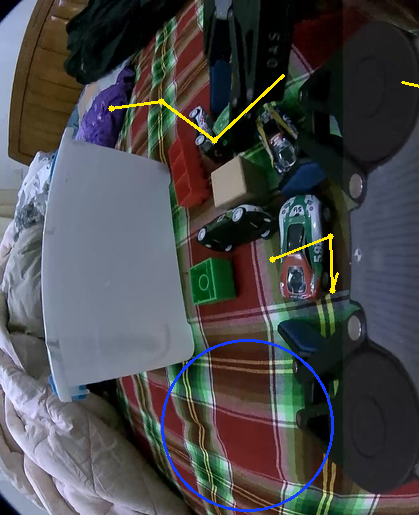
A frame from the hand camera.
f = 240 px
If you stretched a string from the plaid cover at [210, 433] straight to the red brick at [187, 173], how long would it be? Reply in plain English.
The distance separating the plaid cover at [210, 433] and the red brick at [187, 173] is roughly 27.2 centimetres.
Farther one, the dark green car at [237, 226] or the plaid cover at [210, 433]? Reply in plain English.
Seen from the camera, of the dark green car at [237, 226] and the plaid cover at [210, 433] the further one is the plaid cover.
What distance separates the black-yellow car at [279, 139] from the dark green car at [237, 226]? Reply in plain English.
Going straight from the black-yellow car at [279, 139] to the dark green car at [237, 226] covers 6.4 centimetres.
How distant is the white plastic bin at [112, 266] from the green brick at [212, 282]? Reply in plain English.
The straight-line distance between the green brick at [212, 282] and the white plastic bin at [112, 266] is 9.0 centimetres.
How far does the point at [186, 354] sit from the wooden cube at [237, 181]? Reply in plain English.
Taking depth into account, the wooden cube at [237, 181] and the point at [186, 354] are 16.7 centimetres apart.
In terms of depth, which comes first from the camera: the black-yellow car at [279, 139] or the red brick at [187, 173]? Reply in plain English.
Comparing the black-yellow car at [279, 139] and the red brick at [187, 173], the smaller distance from the camera belongs to the black-yellow car.
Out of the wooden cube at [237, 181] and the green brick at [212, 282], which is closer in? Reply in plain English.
Weighing the wooden cube at [237, 181] against the green brick at [212, 282] for camera distance, the nearer is the wooden cube.
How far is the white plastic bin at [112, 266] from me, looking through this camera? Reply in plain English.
From the viewpoint of this photo, the white plastic bin at [112, 266] is 19.4 centimetres away.
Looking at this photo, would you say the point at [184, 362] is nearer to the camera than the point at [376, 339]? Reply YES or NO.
NO
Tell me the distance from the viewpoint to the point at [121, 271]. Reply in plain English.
The camera is separated from the point at [121, 271] by 19.8 centimetres.
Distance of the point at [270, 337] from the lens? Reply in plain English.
From where the picture was taken, the point at [270, 337] is about 16.0 centimetres away.
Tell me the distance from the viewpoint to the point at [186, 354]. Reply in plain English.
The depth of the point at [186, 354] is 22.1 centimetres.
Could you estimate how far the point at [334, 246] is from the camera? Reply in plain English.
The depth at the point at [334, 246] is 13.1 centimetres.
